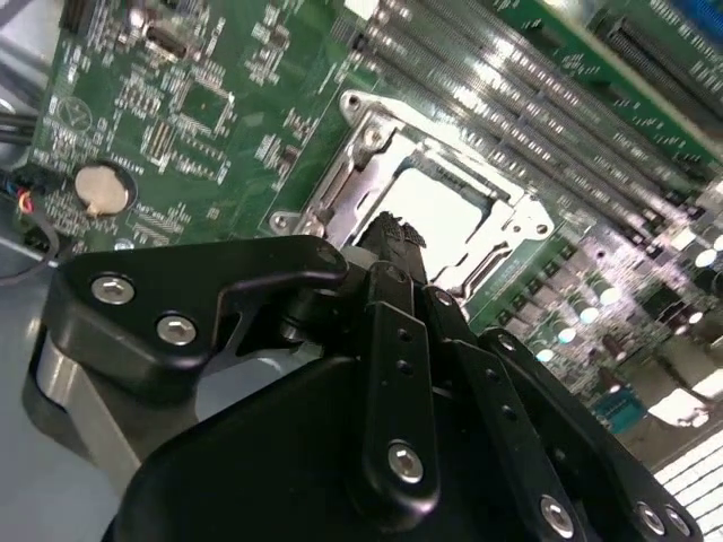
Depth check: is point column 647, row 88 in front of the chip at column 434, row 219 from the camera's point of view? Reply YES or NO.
YES
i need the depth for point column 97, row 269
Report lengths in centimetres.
Around 7.3 cm.
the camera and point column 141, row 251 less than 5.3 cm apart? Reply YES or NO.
NO
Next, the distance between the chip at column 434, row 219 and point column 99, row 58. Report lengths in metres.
Around 0.134 m.
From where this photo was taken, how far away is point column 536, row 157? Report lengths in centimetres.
Its depth is about 17.1 cm.
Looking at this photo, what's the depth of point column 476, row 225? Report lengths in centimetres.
The depth is 18.0 cm.
